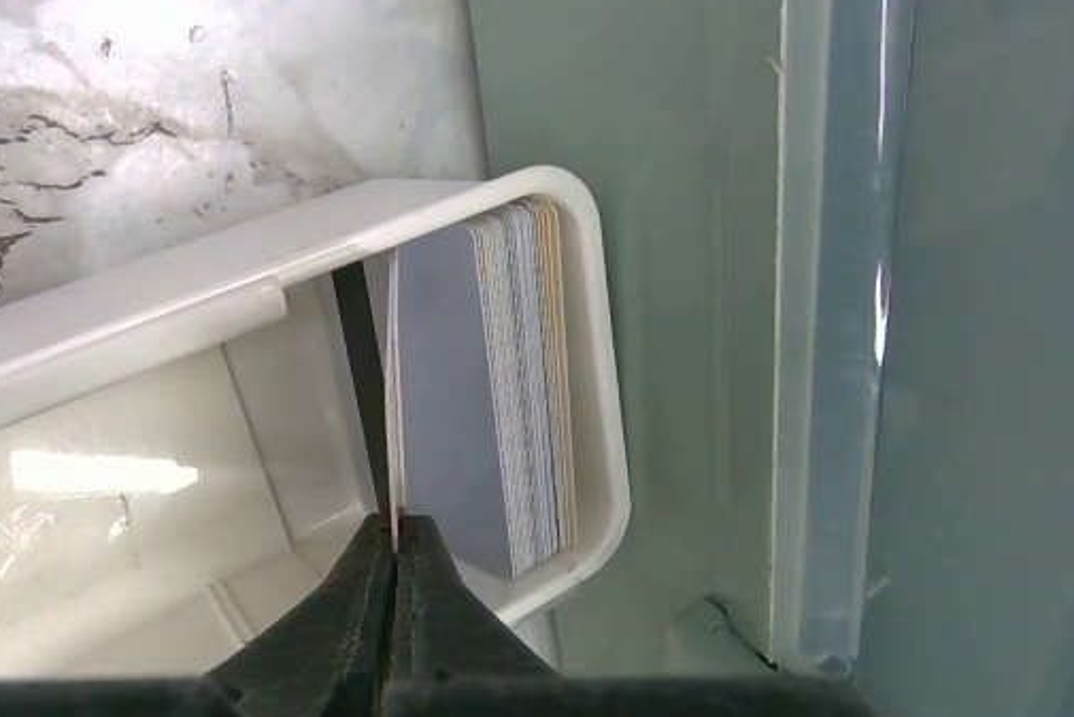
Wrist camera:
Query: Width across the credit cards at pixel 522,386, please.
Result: 3.6 cm
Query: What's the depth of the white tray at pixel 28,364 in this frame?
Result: 12.2 cm
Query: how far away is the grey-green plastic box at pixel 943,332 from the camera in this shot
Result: 13.3 cm
